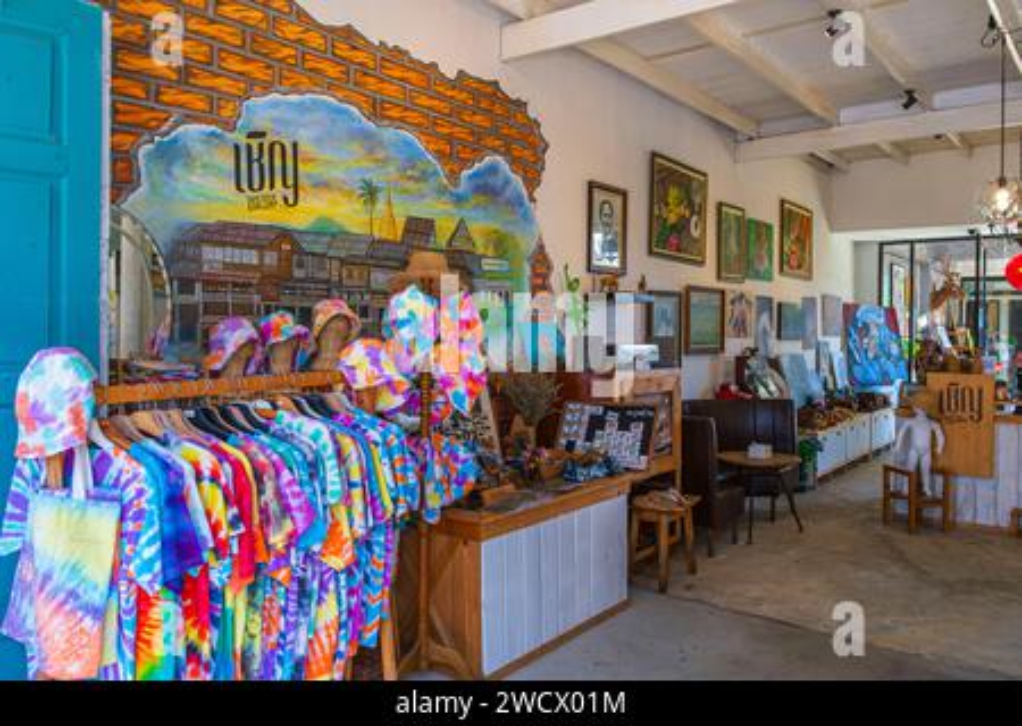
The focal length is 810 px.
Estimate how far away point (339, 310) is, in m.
3.005
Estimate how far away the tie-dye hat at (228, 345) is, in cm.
288.3
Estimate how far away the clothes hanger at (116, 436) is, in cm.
215.7
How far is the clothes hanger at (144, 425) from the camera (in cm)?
228.5
